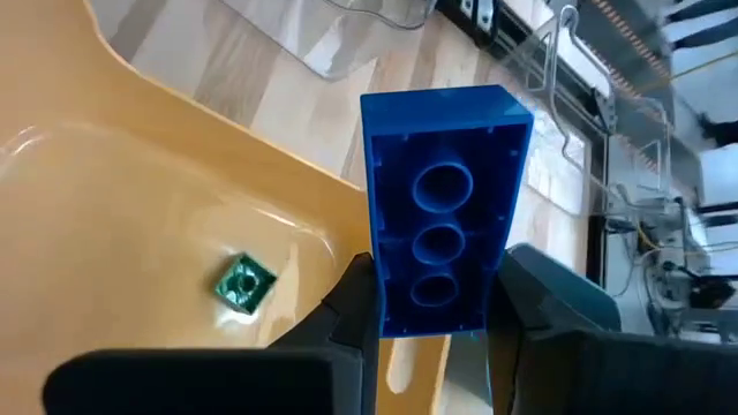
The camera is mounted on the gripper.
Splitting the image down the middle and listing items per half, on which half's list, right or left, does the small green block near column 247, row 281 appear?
left
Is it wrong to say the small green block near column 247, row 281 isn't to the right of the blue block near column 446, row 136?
no
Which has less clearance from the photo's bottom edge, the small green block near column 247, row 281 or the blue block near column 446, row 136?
the small green block
